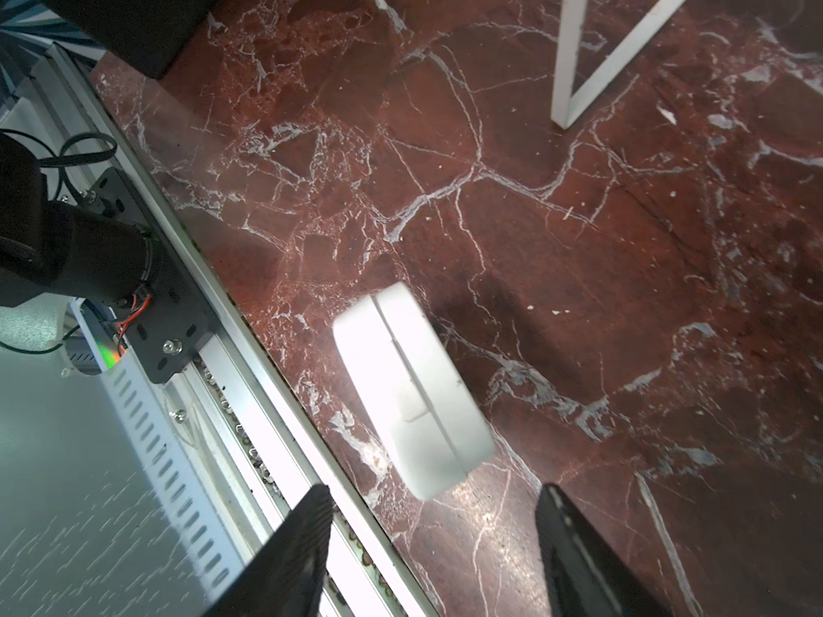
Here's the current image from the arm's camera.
Horizontal move in the image needed to bring the white rounded-square clock @ [411, 390] to the metal rail @ [246, 341]: left.
the depth move for the metal rail @ [246, 341] to reach the white rounded-square clock @ [411, 390], relative to the camera, is closer
